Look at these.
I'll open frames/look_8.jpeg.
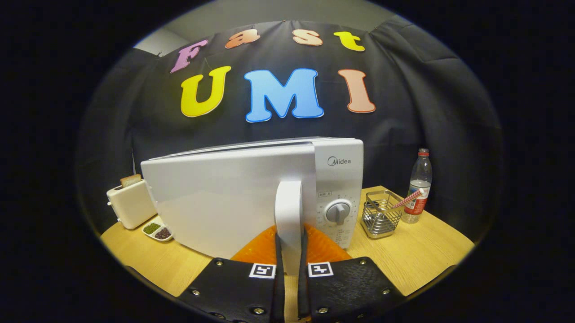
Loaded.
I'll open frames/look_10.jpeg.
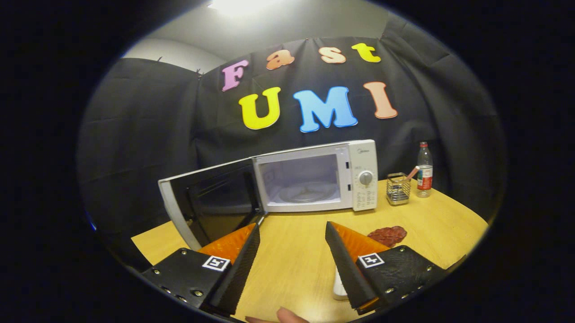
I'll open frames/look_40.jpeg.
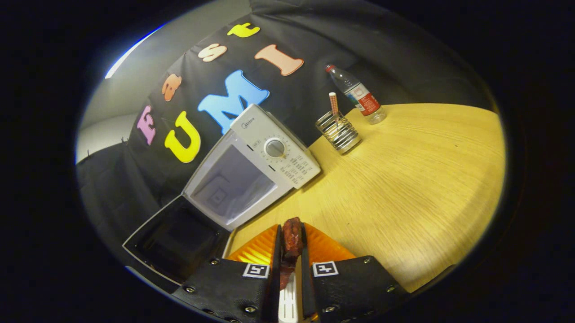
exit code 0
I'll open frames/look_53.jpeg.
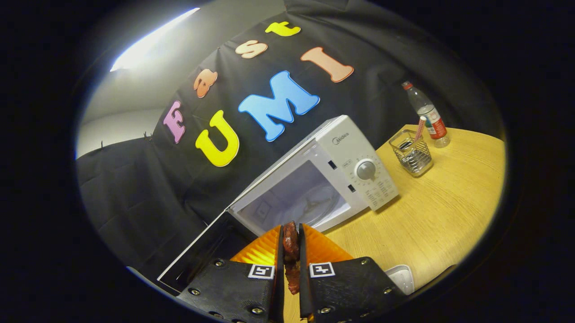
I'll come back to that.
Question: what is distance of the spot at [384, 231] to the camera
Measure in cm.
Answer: Around 23.1 cm

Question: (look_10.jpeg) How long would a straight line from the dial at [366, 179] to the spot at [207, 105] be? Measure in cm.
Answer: Around 123.7 cm

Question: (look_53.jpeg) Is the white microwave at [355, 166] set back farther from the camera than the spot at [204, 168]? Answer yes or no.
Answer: No

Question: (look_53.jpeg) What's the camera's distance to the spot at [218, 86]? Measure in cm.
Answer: Around 70.2 cm

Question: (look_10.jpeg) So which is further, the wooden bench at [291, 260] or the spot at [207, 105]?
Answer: The spot at [207, 105]

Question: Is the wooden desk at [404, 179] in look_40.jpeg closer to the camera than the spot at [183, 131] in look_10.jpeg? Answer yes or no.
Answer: Yes

